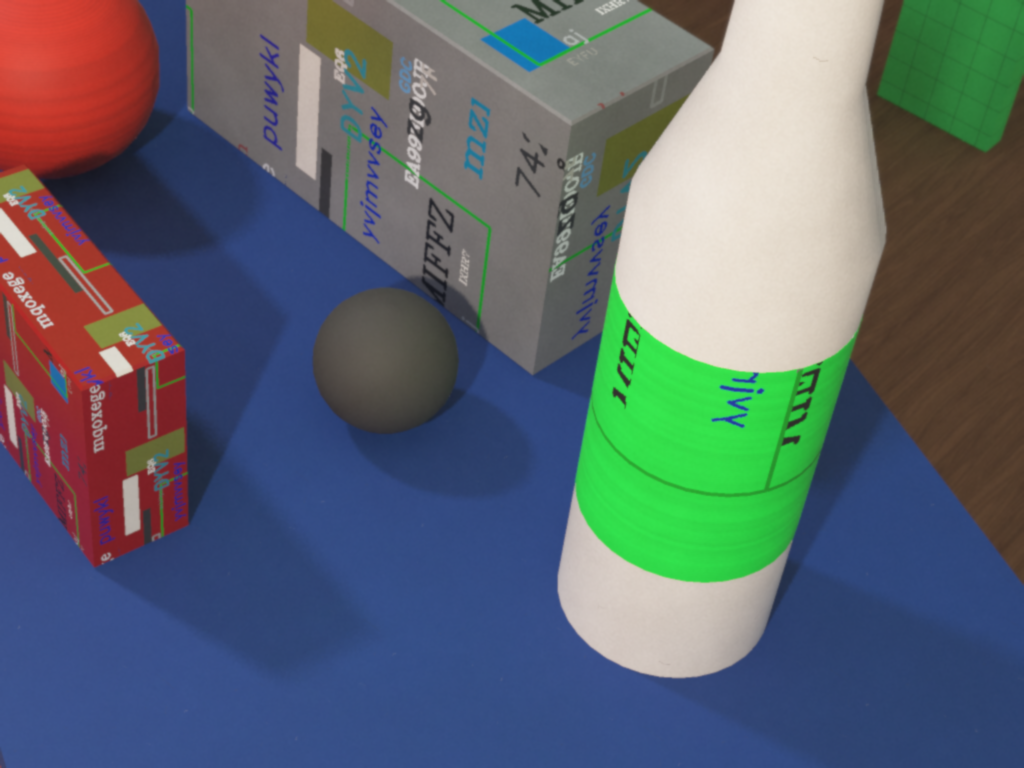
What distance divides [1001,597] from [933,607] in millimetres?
21

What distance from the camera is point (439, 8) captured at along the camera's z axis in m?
0.565

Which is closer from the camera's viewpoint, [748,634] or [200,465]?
[748,634]

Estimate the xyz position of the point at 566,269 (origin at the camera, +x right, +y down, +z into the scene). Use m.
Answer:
(0.016, -0.034, 0.576)

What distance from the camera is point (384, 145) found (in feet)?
1.970

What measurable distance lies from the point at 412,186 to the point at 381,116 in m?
0.024

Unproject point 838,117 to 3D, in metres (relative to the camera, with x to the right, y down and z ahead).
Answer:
(0.069, -0.057, 0.411)

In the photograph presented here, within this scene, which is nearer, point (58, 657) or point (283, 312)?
point (58, 657)

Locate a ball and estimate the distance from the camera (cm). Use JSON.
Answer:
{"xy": [385, 360], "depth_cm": 54.5}

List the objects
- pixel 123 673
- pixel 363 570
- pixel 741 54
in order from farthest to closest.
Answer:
pixel 363 570, pixel 123 673, pixel 741 54

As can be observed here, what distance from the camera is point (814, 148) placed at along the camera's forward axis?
41.2cm

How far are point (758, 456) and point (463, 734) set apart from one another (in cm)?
11.0

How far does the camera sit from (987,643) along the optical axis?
0.541 meters

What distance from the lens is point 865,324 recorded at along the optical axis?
7.577 ft

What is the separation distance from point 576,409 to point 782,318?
0.549 ft

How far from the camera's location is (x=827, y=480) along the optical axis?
22.86 inches

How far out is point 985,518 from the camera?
2.100m

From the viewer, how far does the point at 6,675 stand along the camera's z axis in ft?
1.639
